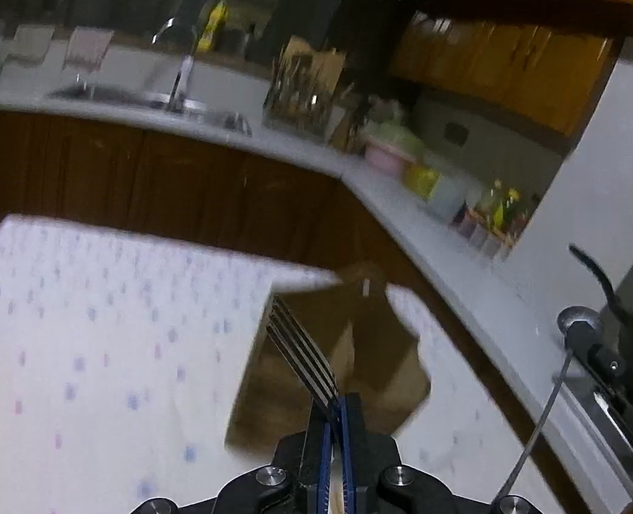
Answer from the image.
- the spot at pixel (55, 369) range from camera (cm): 28.4
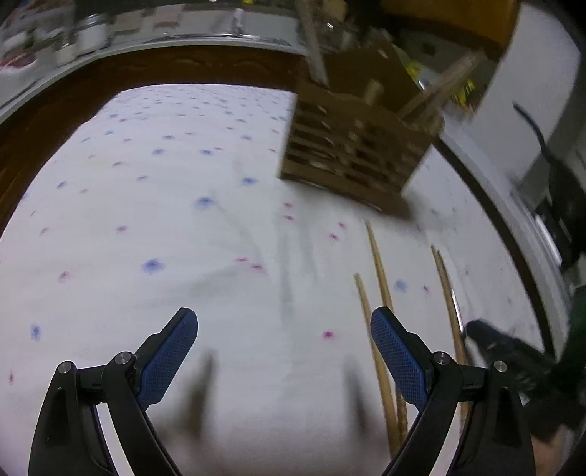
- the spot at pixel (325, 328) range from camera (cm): 16.7
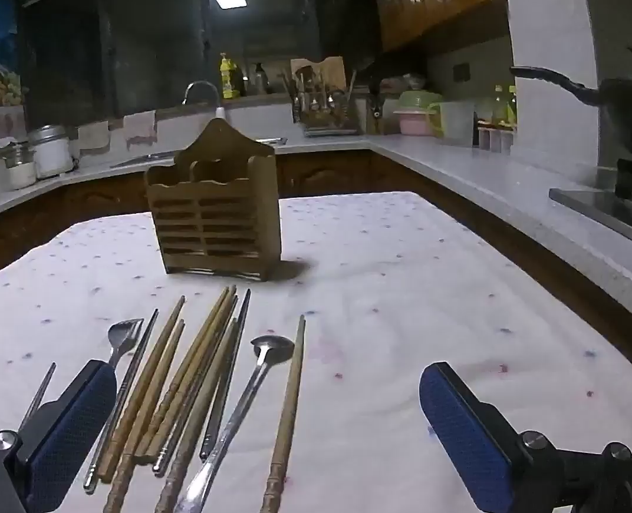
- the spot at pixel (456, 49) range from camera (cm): 149.5
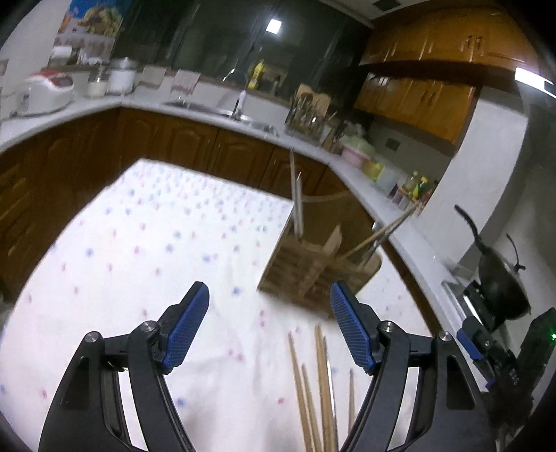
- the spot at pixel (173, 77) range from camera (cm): 129.2
